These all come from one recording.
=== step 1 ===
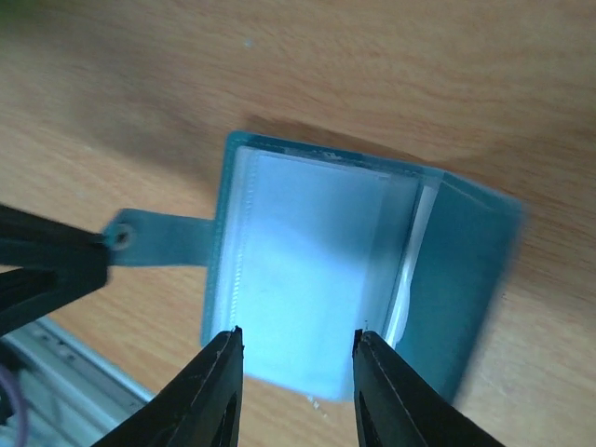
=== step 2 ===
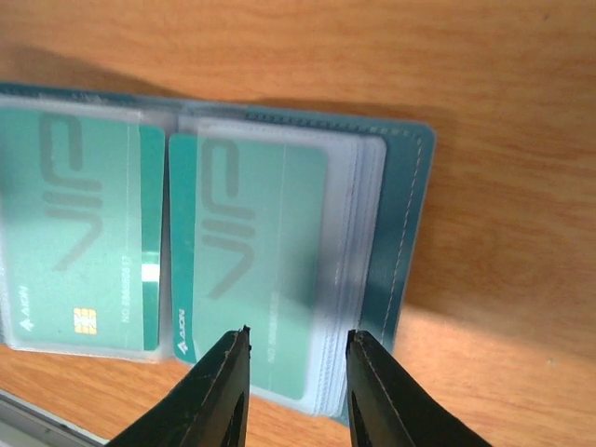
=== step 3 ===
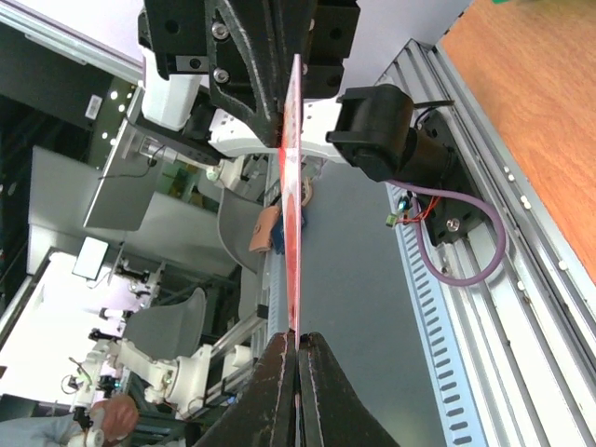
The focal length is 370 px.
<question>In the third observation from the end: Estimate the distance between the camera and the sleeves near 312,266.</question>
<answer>14.0 centimeters</answer>
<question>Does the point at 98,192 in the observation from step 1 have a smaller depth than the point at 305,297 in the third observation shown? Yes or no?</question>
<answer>Yes</answer>
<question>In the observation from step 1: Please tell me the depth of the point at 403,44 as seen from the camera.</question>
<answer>13.3 centimeters</answer>
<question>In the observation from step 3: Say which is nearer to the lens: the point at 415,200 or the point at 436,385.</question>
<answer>The point at 436,385</answer>
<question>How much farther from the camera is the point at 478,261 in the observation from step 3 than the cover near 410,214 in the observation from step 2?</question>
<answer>25.7 centimeters</answer>
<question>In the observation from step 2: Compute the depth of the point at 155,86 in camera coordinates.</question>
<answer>13.0 centimeters</answer>
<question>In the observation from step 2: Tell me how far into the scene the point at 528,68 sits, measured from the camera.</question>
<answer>9.6 centimeters</answer>
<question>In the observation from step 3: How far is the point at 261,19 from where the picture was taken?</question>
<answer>13.1 centimeters</answer>
